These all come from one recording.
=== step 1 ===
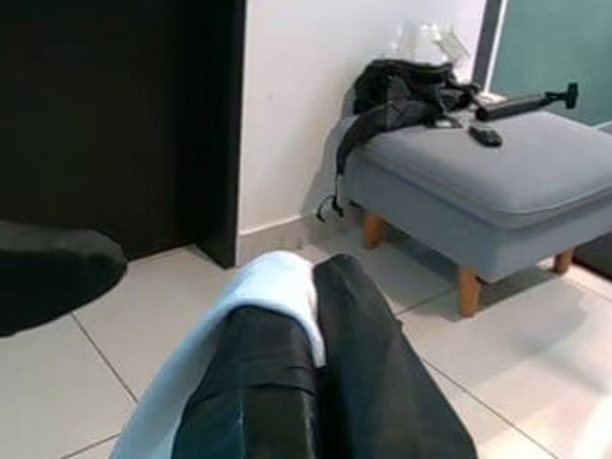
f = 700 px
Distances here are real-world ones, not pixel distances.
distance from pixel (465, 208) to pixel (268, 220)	46 cm.
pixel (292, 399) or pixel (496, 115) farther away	Pixel (496, 115).
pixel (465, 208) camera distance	137 cm.
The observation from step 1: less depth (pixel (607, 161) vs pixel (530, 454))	Pixel (530, 454).
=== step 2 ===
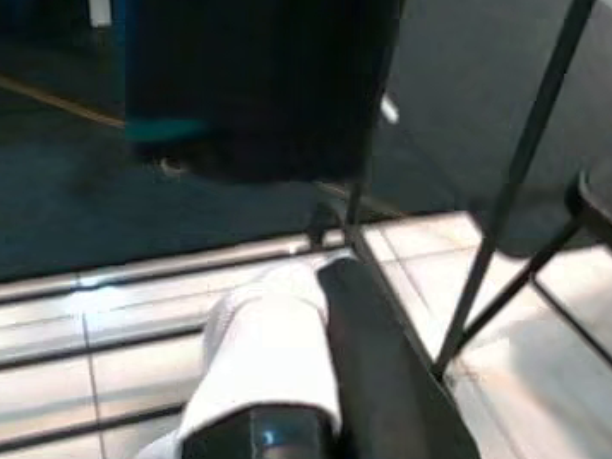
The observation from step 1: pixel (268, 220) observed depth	161 cm.
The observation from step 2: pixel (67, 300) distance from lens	103 cm.
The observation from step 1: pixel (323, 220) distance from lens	172 cm.
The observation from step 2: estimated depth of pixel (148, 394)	95 cm.
